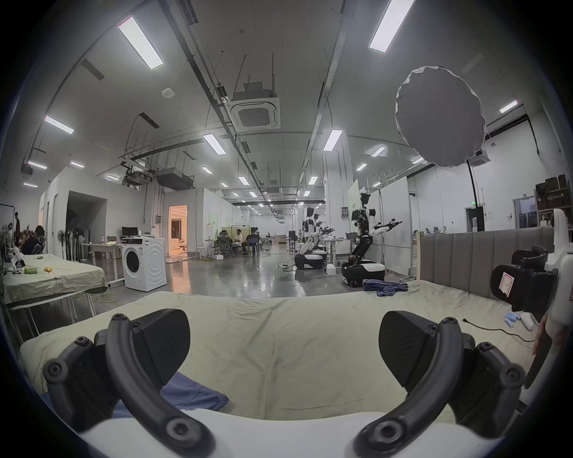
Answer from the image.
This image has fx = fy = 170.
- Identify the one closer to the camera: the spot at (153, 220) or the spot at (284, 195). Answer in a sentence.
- In this photo, of the spot at (153, 220) and the spot at (284, 195), the one closer to the camera is the spot at (153, 220).
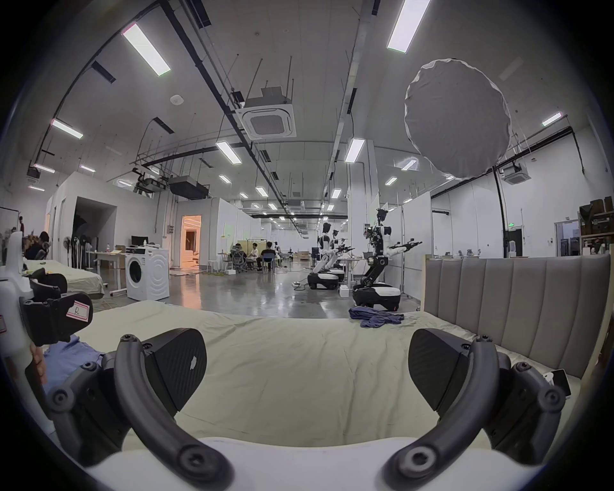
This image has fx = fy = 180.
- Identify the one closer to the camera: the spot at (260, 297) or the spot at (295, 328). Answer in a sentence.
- In this photo, of the spot at (260, 297) and the spot at (295, 328), the one closer to the camera is the spot at (295, 328).
